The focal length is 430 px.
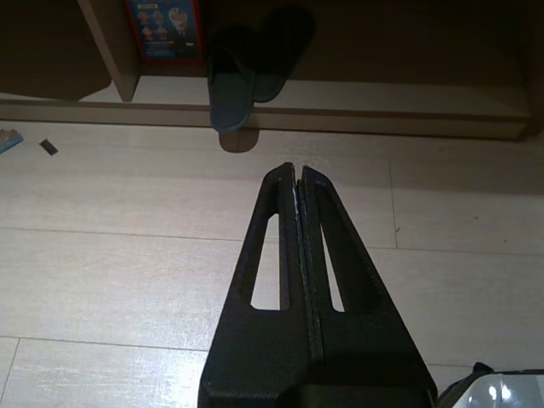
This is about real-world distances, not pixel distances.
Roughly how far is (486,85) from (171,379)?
810mm

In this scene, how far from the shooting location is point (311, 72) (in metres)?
0.900

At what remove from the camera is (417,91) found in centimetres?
87.6

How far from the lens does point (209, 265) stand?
2.593 feet

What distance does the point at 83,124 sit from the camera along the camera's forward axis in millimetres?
933

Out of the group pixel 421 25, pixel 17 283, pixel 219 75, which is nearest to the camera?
pixel 17 283

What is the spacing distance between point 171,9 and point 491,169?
2.290 ft

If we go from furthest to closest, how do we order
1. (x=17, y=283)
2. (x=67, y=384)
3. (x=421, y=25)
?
1. (x=421, y=25)
2. (x=17, y=283)
3. (x=67, y=384)

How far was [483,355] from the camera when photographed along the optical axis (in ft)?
2.367

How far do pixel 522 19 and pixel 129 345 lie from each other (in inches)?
38.84

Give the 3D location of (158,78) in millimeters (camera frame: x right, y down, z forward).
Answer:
(-236, -262, 891)

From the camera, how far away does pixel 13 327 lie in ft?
2.414

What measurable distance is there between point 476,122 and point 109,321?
784 millimetres

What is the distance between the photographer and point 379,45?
0.934 metres

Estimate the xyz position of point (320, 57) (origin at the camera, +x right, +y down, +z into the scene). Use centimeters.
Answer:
(10.2, -31.2, 91.9)

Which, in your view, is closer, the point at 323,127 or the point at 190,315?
the point at 190,315

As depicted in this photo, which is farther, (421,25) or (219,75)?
(421,25)

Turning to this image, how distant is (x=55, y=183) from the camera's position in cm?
86.7

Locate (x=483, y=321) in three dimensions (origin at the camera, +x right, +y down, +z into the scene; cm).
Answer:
(35.7, 19.8, 74.9)

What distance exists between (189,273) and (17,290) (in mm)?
312

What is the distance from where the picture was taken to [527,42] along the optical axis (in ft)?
2.879

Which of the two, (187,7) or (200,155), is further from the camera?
(200,155)

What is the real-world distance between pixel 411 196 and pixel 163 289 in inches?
19.72
